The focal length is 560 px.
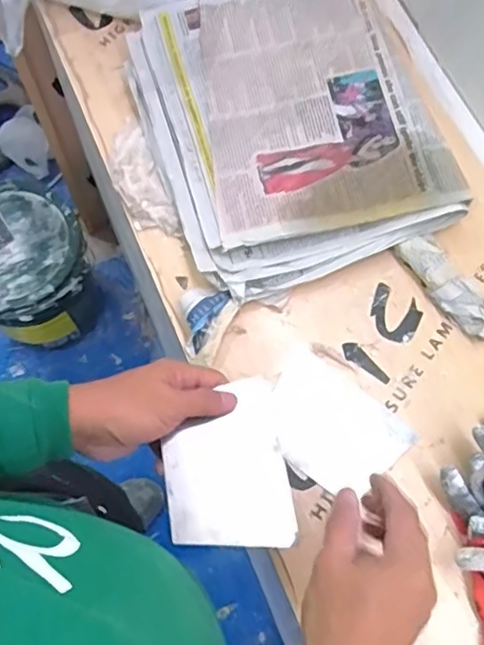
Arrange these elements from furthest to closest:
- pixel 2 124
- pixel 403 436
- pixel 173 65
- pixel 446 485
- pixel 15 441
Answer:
pixel 2 124 → pixel 173 65 → pixel 403 436 → pixel 446 485 → pixel 15 441

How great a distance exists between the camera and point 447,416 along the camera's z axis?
1.781 ft

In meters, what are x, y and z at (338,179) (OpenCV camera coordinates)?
(0.101, -0.149, 0.604)

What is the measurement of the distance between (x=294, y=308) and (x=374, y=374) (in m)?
0.104

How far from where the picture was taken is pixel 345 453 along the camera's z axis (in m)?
0.531

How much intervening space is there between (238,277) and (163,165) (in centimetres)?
15.9

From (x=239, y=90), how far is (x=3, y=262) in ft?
2.472

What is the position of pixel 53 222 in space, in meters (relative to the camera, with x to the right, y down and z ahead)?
(-0.410, -0.216, 1.240)

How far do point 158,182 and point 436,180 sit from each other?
29.5 centimetres

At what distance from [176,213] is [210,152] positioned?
7.8cm

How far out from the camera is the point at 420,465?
1.729 ft

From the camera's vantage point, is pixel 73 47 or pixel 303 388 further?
pixel 73 47

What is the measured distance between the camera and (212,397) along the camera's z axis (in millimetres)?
472

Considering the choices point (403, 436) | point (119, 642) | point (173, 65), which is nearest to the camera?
point (119, 642)

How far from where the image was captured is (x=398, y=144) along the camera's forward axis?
612 mm

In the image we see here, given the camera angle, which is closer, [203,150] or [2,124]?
[203,150]

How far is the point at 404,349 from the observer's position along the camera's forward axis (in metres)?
0.570

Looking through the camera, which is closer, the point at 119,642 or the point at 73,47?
the point at 119,642

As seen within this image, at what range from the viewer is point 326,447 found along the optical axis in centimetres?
53.3

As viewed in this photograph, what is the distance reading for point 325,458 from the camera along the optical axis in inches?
20.76

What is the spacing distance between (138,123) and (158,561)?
19.48 inches

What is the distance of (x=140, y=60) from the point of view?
0.673 meters

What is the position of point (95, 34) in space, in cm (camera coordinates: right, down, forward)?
(-18.2, -35.6, 72.3)
